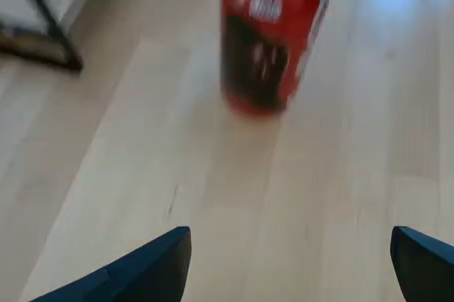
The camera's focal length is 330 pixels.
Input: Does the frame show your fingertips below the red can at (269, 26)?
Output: Yes.
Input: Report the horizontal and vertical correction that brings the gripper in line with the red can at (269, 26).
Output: Shift 0.4 centimeters to the left and 7.8 centimeters up.
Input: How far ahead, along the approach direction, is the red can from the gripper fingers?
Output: Around 12.0 centimeters to go.
